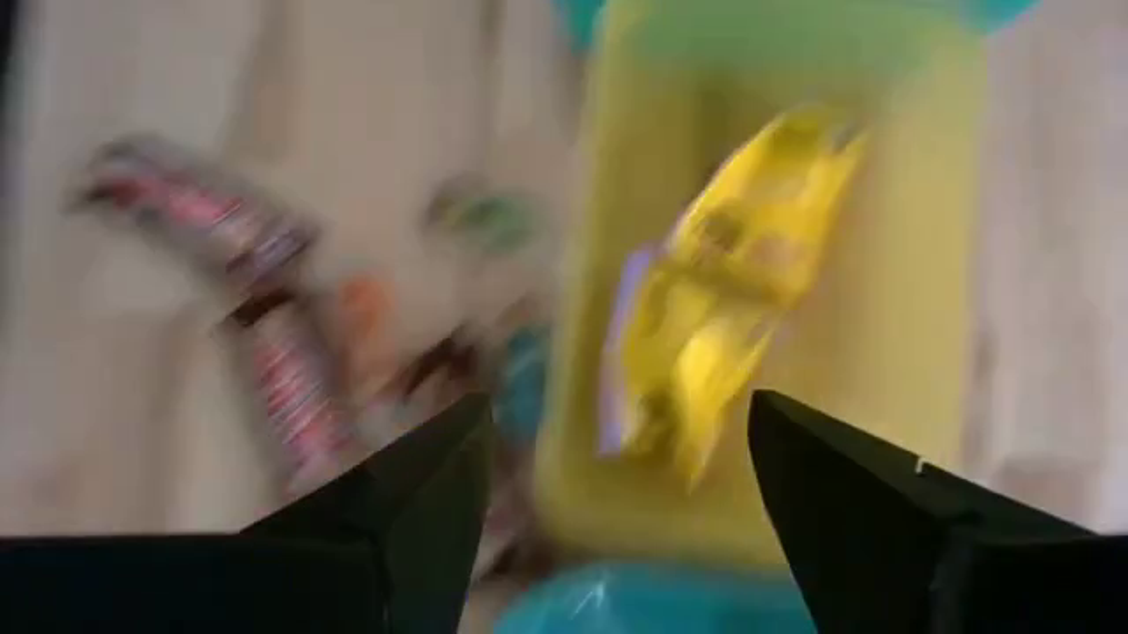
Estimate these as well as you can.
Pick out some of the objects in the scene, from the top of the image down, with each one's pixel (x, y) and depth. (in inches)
- brown wrapped candy: [237, 233], 10.4 in
- yellow plastic container: [878, 344], 9.5 in
- brown wrapped candy: [293, 383], 10.1 in

